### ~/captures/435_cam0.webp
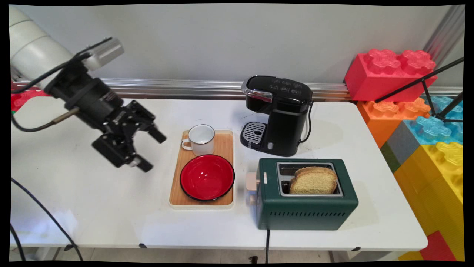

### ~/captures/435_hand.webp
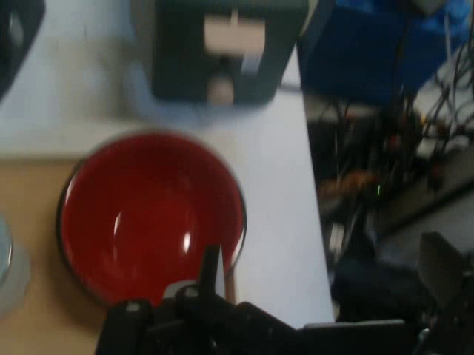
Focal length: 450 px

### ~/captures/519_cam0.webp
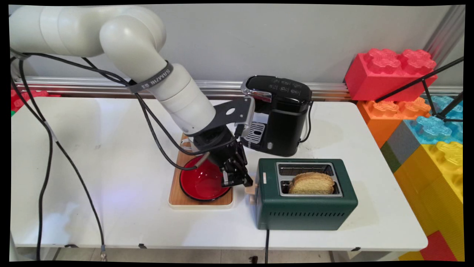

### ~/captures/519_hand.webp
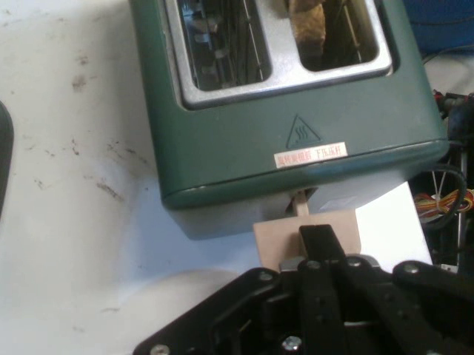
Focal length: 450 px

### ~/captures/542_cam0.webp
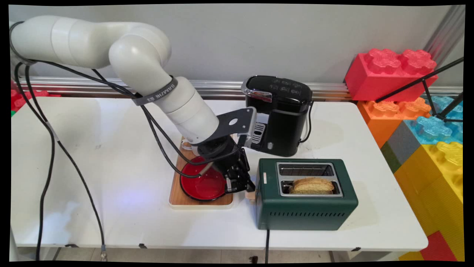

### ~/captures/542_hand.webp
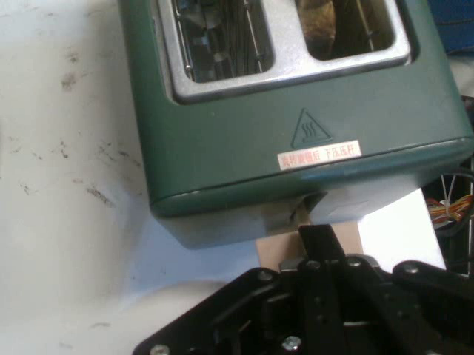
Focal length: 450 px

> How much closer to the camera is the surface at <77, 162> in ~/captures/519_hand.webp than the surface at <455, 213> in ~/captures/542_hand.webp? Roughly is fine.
10 in.
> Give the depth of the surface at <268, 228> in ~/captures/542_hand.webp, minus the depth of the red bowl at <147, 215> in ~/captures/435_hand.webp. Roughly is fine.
-7 in.
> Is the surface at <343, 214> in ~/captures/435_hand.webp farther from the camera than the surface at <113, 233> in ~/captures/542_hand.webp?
Yep.
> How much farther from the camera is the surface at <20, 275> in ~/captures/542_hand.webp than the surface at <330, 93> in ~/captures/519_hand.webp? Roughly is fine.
4 in.
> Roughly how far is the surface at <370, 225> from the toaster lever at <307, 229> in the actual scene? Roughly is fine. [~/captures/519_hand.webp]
7 in.
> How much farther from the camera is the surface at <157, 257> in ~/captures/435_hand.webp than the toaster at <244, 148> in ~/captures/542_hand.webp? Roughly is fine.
10 in.
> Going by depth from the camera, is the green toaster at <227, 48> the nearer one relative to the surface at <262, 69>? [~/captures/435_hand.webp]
Yep.
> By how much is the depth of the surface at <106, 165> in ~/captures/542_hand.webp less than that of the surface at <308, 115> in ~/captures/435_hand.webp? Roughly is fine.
35 in.
